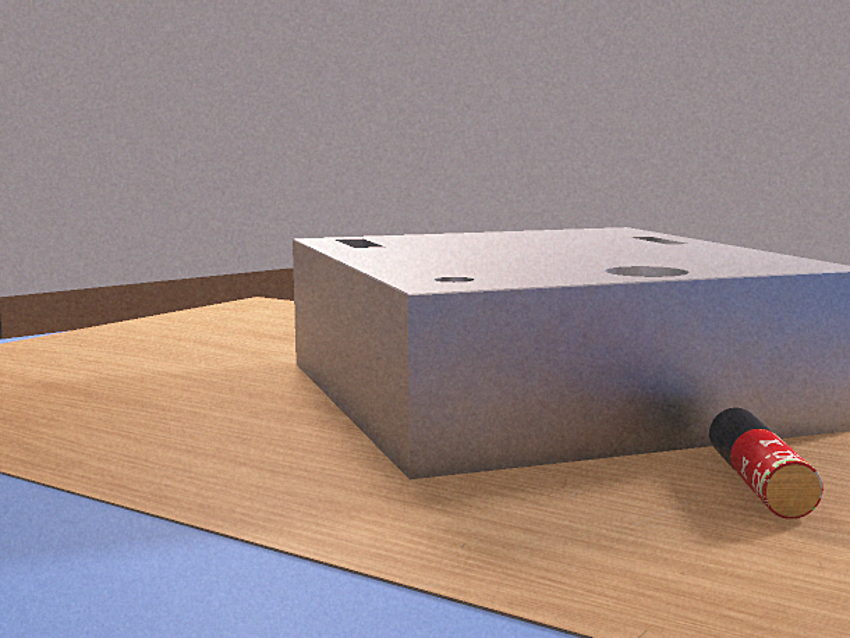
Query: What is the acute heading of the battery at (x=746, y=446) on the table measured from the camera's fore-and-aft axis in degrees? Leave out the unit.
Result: 0
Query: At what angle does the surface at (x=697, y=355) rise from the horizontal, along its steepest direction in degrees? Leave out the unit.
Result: 90
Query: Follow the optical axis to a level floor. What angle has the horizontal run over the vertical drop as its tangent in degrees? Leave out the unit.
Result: 80
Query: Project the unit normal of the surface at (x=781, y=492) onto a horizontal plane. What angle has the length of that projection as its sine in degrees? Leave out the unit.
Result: 90
